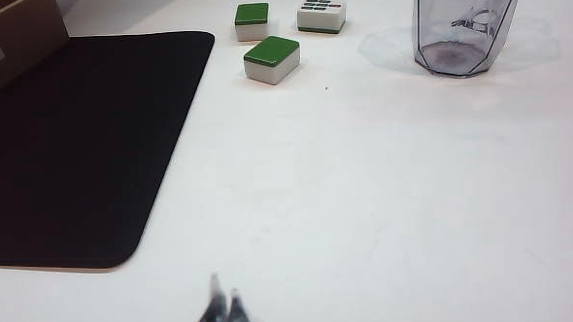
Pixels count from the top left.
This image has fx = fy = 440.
### Is the box located at 6,17 found on the right side of the jaws from the camera's view?
No.

### After a 20 centimetres push forward along its pointing axis, is the end effector still shy of the box located at 6,17?
Yes.

